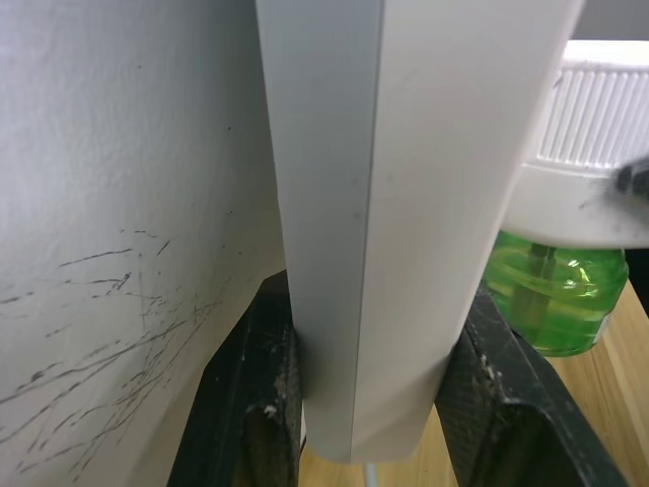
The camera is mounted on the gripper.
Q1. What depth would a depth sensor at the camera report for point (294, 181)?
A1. About 54 millimetres.

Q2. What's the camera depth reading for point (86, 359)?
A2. About 70 millimetres.

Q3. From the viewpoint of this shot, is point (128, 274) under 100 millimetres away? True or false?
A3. True.

